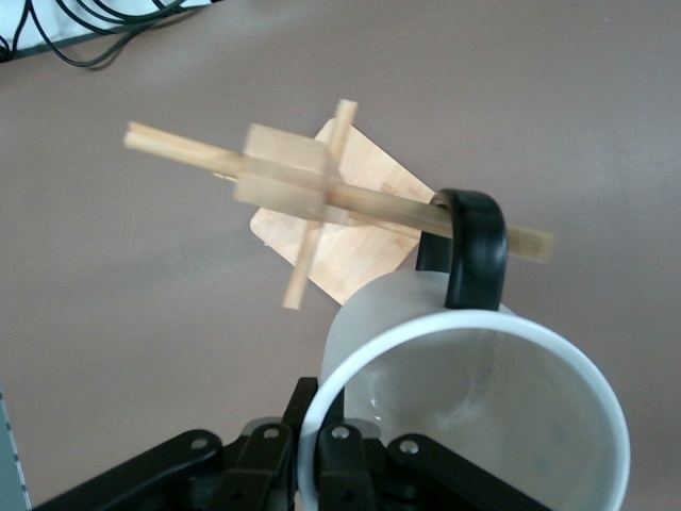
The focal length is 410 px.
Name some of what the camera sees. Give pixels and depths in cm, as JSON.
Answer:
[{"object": "wooden rack", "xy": [319, 203], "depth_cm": 15.1}, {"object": "white cup", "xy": [468, 404], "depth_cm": 18.5}]

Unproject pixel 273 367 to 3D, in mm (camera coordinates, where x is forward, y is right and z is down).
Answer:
(483, -82, 126)

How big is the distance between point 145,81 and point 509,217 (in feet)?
1.464

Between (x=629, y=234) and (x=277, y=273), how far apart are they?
15.57 inches

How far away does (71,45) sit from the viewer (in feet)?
1.578

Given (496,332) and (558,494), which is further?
(496,332)

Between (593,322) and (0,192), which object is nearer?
(593,322)

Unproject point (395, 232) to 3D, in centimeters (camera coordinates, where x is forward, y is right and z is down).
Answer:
(45.1, 5.6, -3.0)

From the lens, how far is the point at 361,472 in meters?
0.096

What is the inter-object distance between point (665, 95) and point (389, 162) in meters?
0.305

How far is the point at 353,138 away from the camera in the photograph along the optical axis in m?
0.455

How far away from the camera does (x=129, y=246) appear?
487 mm

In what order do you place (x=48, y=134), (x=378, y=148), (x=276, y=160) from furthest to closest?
(x=48, y=134) → (x=378, y=148) → (x=276, y=160)

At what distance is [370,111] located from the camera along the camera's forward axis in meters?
0.462

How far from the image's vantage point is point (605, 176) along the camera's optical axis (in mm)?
450

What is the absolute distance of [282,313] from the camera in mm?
479

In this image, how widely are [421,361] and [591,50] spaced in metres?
0.445

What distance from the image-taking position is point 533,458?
14.8 centimetres
